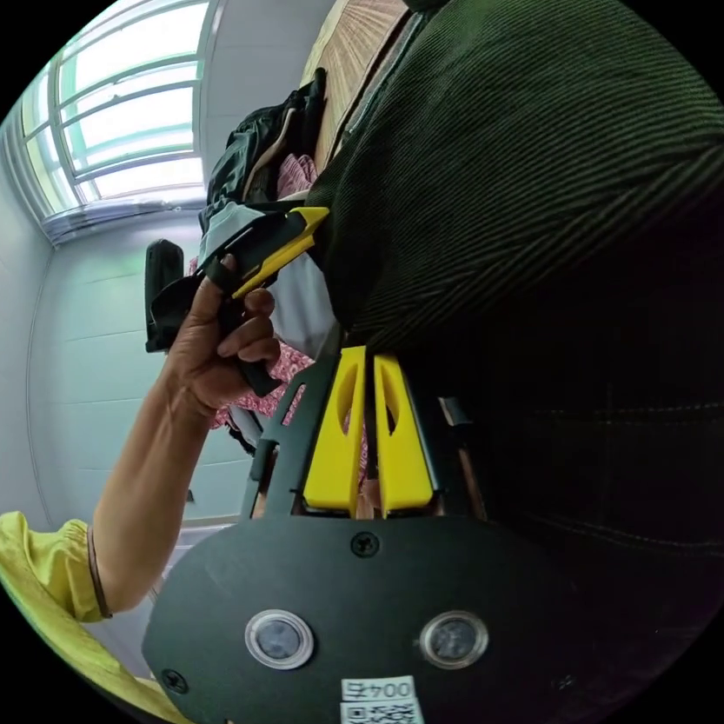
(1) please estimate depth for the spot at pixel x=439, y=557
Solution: 4.1 cm.
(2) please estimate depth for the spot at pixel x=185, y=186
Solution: 160.5 cm.
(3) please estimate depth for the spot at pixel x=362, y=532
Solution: 4.7 cm.
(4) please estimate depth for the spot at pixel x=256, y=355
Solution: 18.0 cm.
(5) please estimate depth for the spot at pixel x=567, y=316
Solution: 6.8 cm.
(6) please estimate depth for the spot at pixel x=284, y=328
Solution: 35.0 cm.
